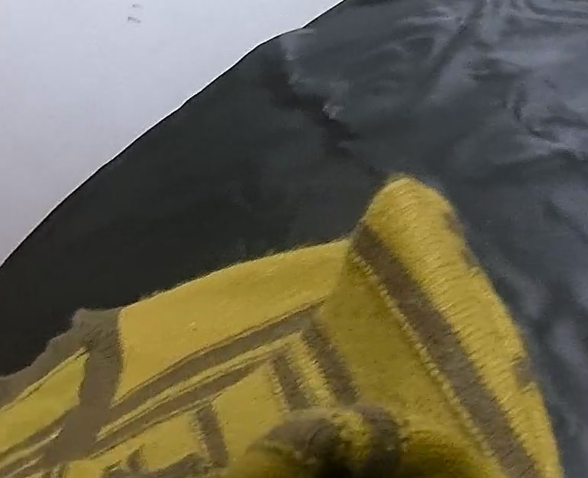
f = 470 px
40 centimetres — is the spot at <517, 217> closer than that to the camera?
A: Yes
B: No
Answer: A: Yes
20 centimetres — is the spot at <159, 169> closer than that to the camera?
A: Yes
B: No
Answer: B: No
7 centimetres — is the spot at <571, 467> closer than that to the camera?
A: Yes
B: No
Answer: B: No
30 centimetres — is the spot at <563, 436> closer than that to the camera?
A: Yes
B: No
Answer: A: Yes
